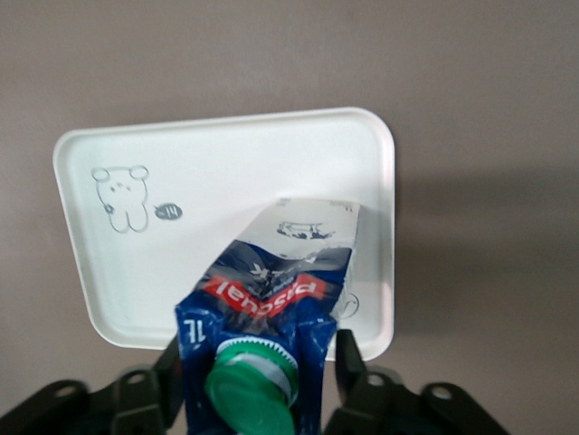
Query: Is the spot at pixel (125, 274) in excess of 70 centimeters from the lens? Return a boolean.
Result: False
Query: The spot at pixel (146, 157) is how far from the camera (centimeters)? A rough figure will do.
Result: 32 centimeters.
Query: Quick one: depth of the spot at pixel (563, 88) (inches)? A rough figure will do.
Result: 10 inches.
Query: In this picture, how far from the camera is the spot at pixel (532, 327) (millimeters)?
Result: 288 millimeters.
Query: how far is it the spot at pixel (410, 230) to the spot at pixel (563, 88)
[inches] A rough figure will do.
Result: 6 inches.
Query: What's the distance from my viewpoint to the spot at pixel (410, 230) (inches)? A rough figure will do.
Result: 11 inches.
